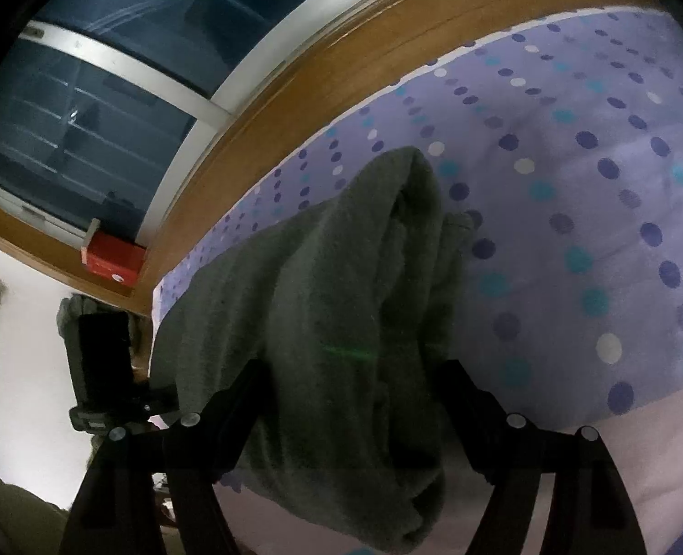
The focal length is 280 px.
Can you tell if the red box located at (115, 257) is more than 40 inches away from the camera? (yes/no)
no

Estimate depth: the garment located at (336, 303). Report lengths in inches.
It's roughly 3.7 inches from the lens.

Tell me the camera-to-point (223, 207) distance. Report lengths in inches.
It's roughly 15.1 inches from the lens.

